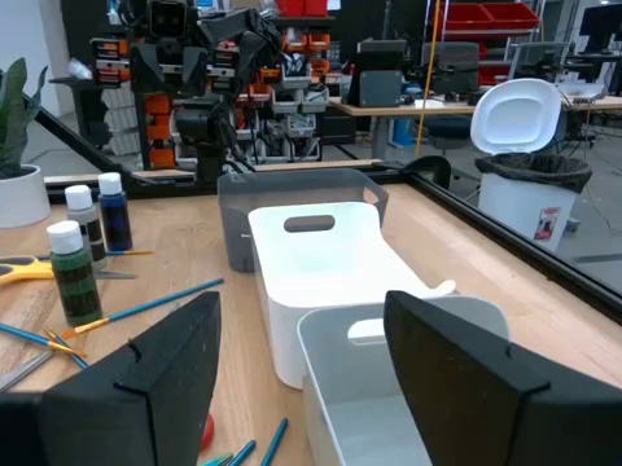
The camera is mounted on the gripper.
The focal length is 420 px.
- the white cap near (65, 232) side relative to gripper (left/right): left
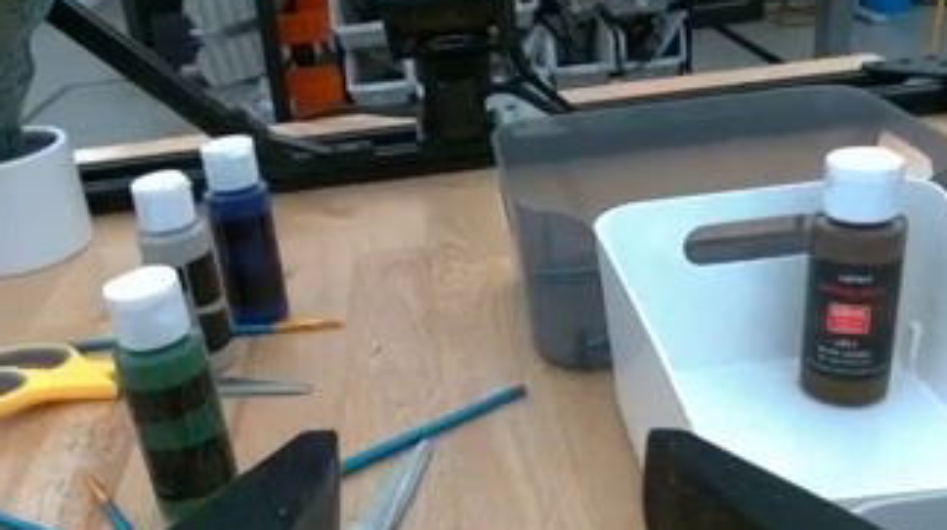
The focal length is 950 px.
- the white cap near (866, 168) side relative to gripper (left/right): right
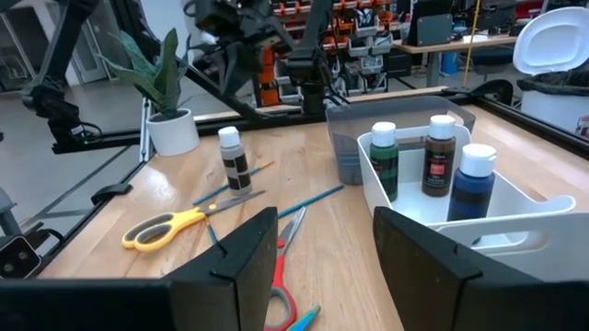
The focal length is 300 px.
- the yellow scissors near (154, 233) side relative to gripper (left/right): left
